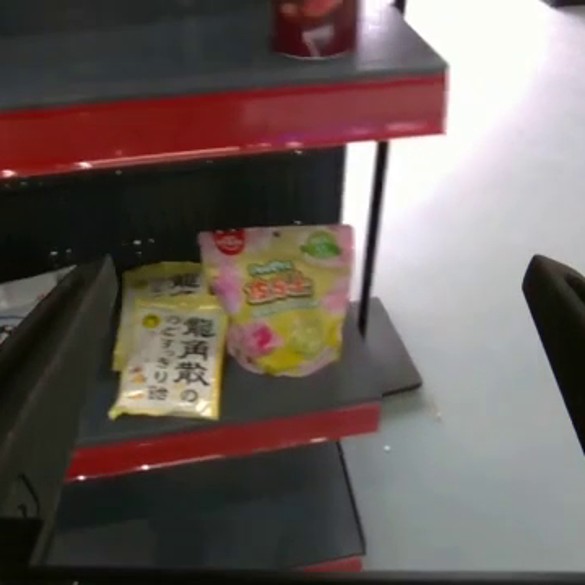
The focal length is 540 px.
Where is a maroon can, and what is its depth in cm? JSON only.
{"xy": [312, 25], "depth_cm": 36.2}
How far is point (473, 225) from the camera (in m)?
1.681
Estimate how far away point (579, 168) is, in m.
1.892
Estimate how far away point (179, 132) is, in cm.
35.2
